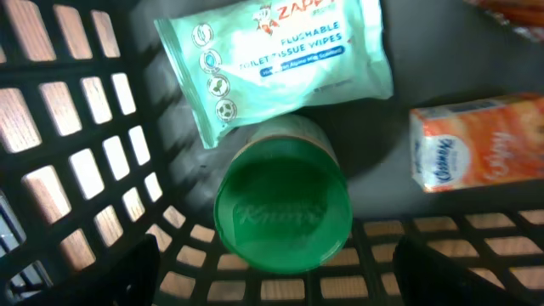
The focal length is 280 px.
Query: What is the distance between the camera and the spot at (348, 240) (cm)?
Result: 19.3 centimeters.
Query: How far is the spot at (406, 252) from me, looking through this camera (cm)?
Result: 8.6 centimeters.
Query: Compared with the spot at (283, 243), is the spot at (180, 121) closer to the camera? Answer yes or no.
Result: No.
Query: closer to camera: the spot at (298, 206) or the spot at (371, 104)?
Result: The spot at (298, 206).
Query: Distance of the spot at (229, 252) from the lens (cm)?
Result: 19.5 centimeters.
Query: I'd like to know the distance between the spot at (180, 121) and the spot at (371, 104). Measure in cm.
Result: 14.0 centimeters.
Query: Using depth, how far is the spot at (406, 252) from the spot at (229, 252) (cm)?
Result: 13.7 centimeters.
